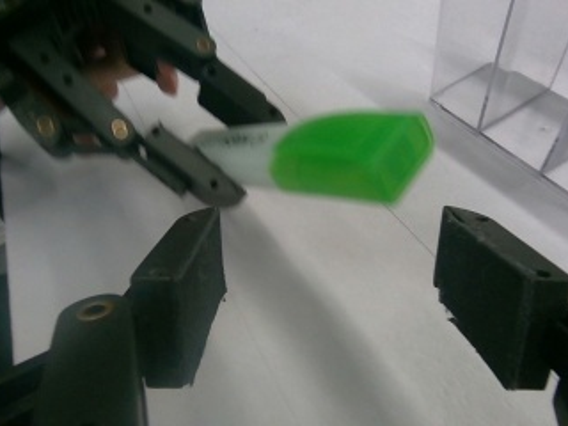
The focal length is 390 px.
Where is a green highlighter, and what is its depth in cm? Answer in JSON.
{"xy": [295, 165], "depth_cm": 11.2}
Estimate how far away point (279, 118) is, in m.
0.15
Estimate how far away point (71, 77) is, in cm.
12.6
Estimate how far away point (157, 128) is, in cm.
13.1
